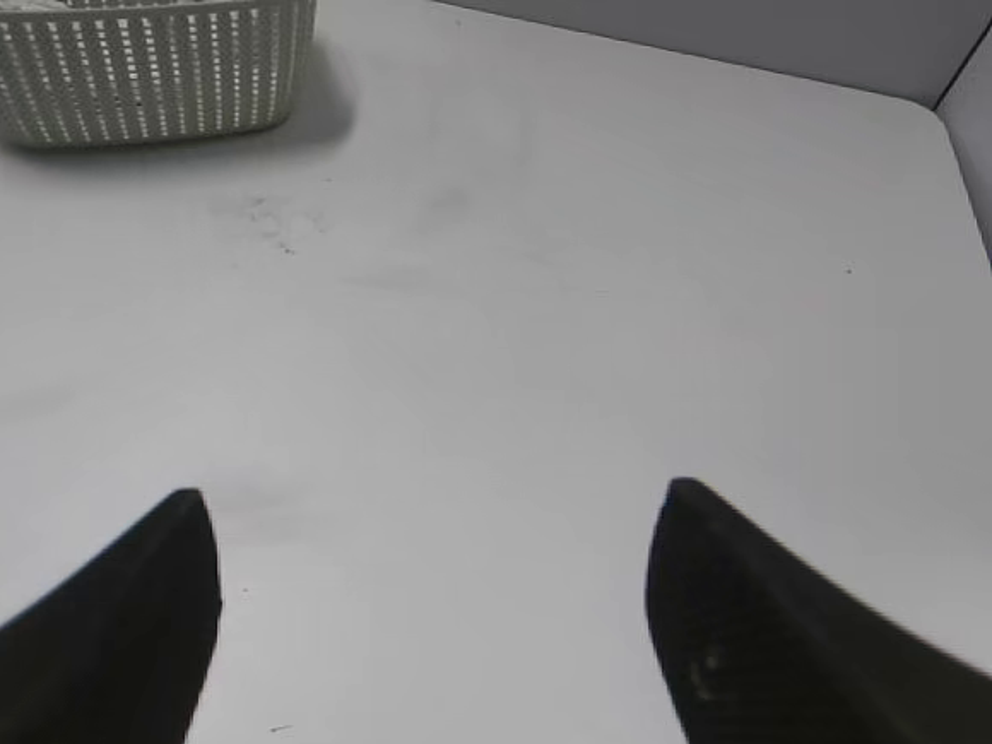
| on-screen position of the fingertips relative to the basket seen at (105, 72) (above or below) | Below. |
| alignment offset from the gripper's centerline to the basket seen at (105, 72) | 167 mm to the left and 36 mm up. |
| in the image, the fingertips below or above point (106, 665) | Above. |
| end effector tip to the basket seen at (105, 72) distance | 409 mm. |
